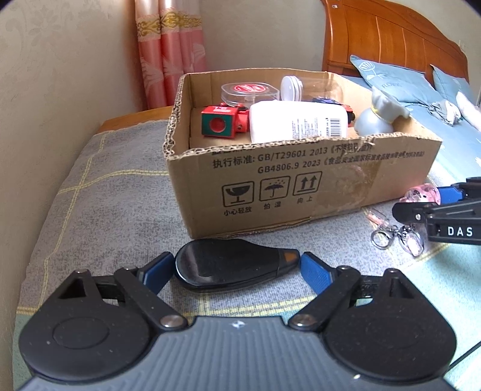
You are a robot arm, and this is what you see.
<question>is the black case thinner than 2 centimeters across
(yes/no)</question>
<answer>No</answer>
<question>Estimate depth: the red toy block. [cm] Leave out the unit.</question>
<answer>22.5</answer>
